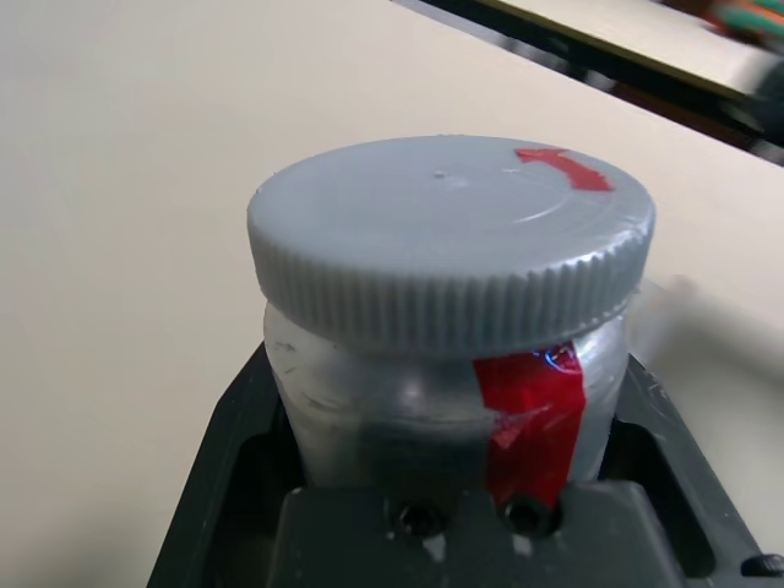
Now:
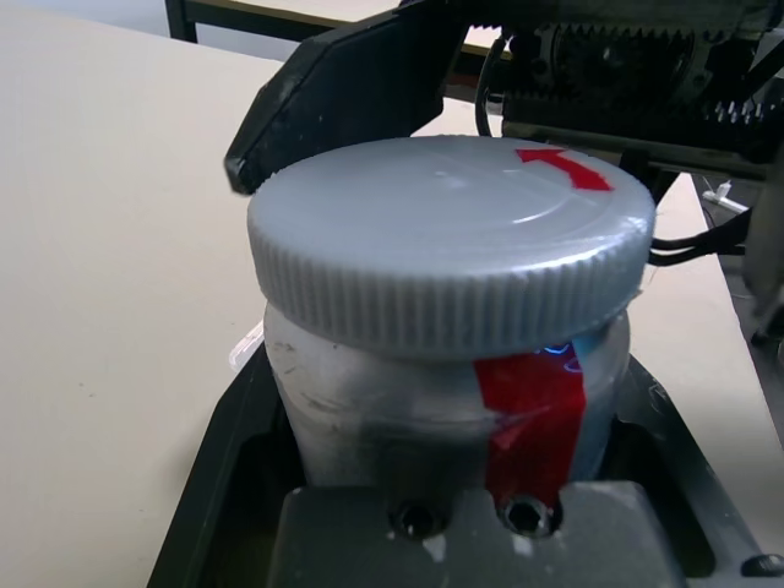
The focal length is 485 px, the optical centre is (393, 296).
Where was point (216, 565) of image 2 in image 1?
on the gripper
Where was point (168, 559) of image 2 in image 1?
on the gripper
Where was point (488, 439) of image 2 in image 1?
on the gripper
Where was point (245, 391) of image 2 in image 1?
on the gripper
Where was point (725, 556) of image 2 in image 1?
on the gripper
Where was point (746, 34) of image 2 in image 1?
out of view
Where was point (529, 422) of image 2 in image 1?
on the gripper
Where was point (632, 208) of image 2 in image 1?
on the gripper
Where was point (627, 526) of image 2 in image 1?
on the gripper
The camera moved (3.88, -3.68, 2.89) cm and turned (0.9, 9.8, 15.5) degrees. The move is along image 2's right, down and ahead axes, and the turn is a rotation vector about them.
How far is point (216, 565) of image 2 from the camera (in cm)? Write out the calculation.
Match in image 1: it moves with the camera, so can't triangulate
Depth ~ 6.6 cm
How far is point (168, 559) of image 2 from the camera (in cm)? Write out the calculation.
Match in image 1: it moves with the camera, so can't triangulate
Depth ~ 6.4 cm
